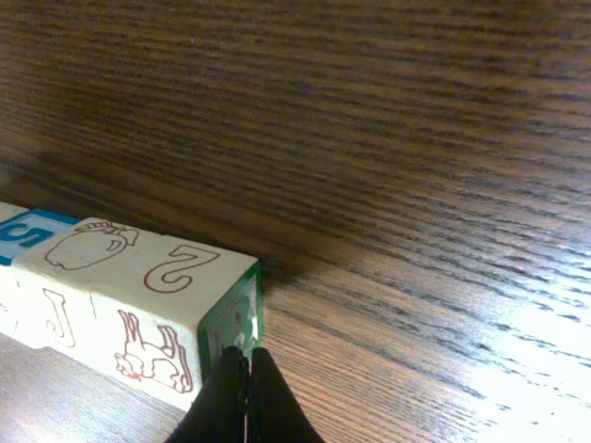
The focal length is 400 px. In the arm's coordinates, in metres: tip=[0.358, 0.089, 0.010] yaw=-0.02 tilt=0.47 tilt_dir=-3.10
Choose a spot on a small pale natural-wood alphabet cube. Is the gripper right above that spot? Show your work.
Small pale natural-wood alphabet cube: pixel (144, 297)
Going straight down, the gripper lands at: (273, 322)
Gap right in the picture ~ -0.021 m
Gap up in the picture ~ 0.018 m
Picture right, in the arm's axes = (cos(yaw), sin(yaw)) = (cos(-0.02), sin(-0.02)) = (1.000, -0.020)
Picture up, in the arm's axes = (-sin(yaw), cos(yaw)) = (0.020, 1.000)
Move = gap right * picture right + gap up * picture up = -0.021 * (1.000, -0.020) + 0.018 * (0.020, 1.000) = (-0.021, 0.018) m
Goal = tip + move = (0.358, 0.089) + (-0.021, 0.018) = (0.337, 0.107) m
Length of the move = sqrt((-0.021)**2 + 0.018**2) = 0.028 m
Lined up (within 0.02 m)? 0.028 >= 0.02, so no
